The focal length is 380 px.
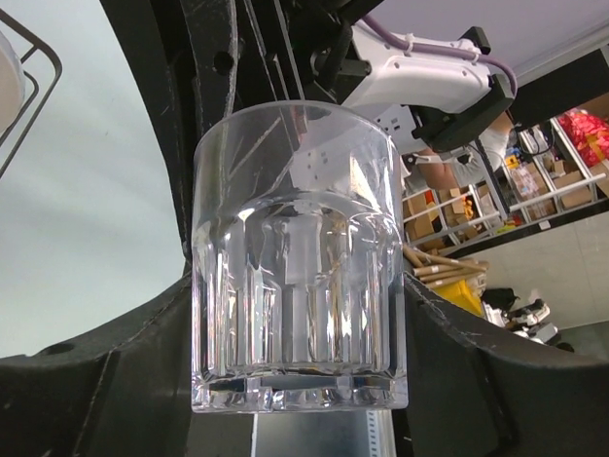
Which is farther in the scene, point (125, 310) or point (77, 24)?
point (77, 24)

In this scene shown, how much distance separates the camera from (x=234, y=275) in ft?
0.366

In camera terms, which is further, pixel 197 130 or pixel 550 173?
pixel 550 173

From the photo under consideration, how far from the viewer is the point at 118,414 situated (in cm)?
7.5

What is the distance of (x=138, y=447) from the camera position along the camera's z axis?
0.277 ft

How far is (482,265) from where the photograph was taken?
180.54 inches

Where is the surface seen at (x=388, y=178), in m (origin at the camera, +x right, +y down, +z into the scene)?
(0.028, -0.017, 0.128)

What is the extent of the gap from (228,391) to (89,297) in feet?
1.226

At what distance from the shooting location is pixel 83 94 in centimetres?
49.9

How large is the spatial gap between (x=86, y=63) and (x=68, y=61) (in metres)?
0.025

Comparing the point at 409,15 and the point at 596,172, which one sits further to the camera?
the point at 596,172

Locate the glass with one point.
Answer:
(300, 269)

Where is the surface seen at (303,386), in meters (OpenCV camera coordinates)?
(0.000, 0.043, 0.103)

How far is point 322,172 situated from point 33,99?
47.4cm

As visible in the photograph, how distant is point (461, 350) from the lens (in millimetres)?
81

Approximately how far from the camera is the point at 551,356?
6.3 cm

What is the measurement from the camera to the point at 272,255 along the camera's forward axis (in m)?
0.109

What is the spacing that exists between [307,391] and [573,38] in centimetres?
95.6
